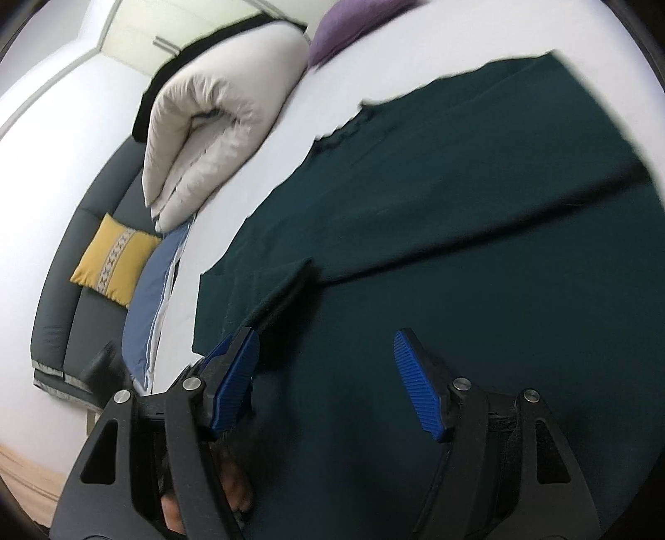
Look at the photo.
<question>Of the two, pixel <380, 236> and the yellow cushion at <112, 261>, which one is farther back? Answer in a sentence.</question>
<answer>The farther one is the yellow cushion at <112, 261>.</answer>
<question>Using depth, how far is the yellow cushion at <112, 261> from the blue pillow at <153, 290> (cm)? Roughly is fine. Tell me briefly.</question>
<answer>Around 48 cm.</answer>
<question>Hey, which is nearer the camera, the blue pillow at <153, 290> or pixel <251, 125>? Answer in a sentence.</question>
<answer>It looks like pixel <251, 125> is nearer.</answer>
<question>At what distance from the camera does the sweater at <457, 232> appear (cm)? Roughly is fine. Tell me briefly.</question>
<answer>Roughly 15 cm.</answer>
